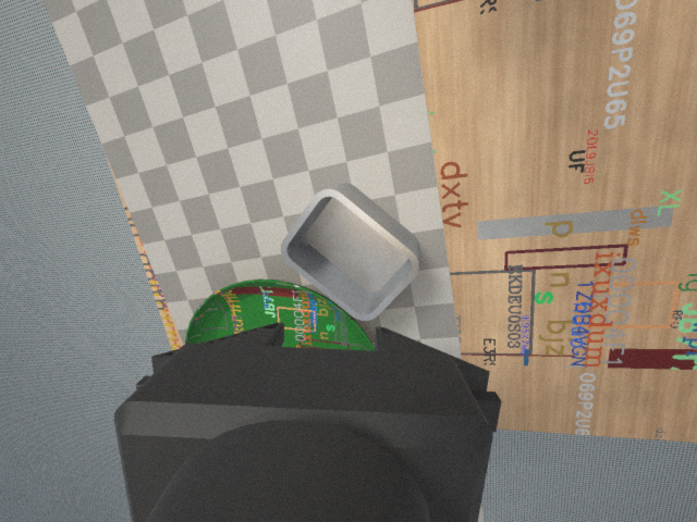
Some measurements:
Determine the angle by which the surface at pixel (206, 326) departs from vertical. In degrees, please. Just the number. 50
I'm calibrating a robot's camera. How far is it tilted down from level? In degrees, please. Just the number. 67
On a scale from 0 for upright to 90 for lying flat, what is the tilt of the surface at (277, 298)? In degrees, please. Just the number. 90
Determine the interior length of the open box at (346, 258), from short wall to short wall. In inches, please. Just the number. 2.7
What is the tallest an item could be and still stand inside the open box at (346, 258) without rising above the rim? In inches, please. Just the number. 1.4
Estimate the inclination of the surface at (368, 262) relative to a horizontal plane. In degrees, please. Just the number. 0
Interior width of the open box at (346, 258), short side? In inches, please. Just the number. 2.0
